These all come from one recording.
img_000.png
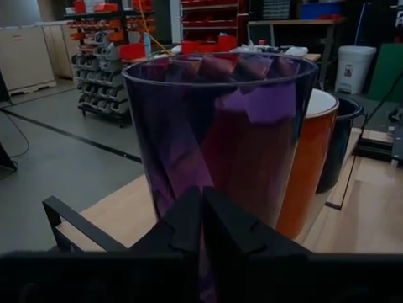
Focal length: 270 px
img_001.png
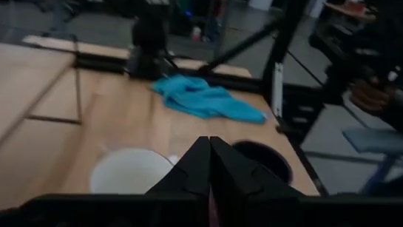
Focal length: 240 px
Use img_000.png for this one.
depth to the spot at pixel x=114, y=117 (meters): 3.0
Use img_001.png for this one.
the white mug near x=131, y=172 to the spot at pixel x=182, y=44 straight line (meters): 2.7
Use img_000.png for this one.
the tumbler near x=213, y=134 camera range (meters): 0.1
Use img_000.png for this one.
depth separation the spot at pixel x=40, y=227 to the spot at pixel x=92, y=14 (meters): 1.2
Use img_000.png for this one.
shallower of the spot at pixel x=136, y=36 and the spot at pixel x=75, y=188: spot at pixel x=75, y=188
